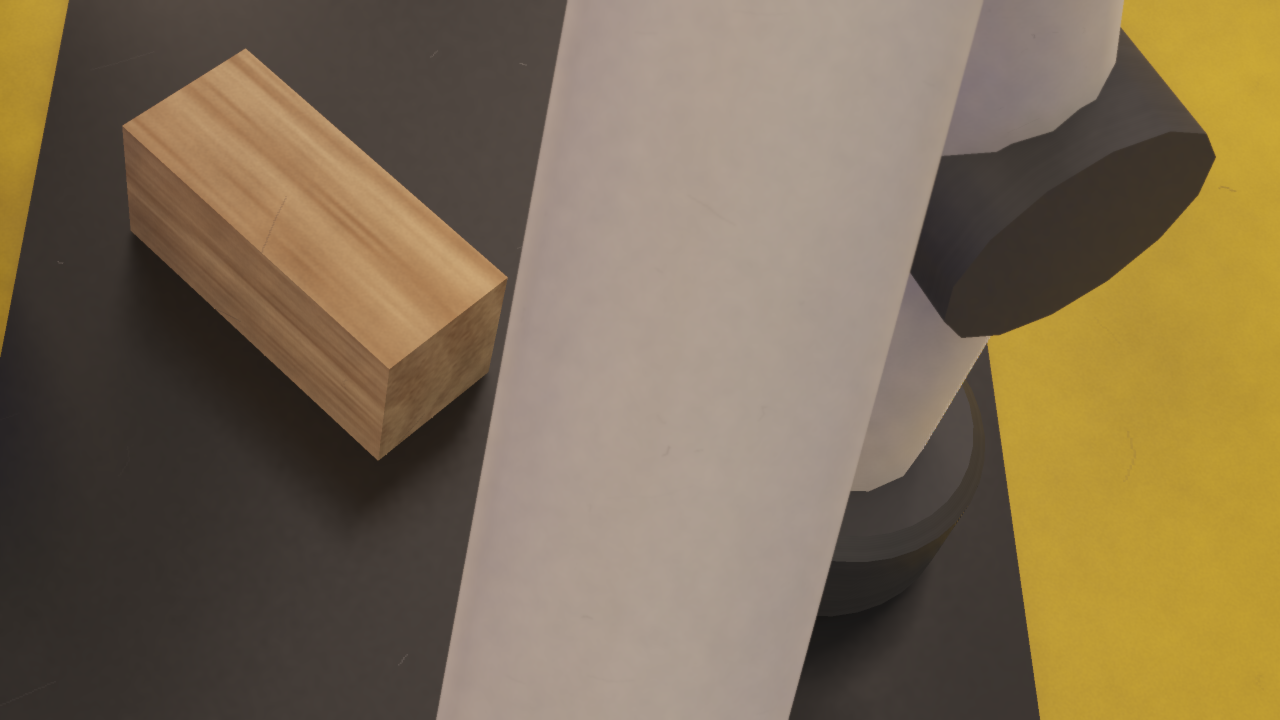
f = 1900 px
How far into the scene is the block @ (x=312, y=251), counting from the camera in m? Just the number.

0.409

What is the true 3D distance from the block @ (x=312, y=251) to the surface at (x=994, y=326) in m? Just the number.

0.153

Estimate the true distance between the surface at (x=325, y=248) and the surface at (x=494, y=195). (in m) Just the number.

0.074

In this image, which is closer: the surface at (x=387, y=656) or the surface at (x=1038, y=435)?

surface at (x=387, y=656)

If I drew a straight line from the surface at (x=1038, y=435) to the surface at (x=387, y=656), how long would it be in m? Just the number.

0.169

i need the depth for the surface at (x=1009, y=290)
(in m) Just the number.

0.324

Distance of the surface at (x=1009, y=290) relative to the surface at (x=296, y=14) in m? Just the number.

0.242

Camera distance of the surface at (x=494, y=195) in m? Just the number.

0.474

